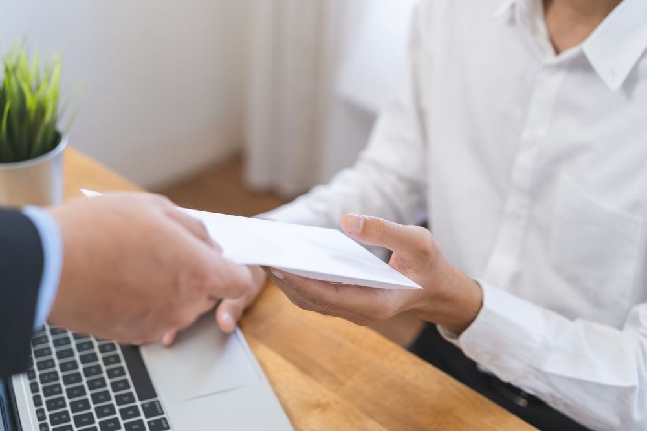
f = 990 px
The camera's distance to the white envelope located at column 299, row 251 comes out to 23.9 inches.
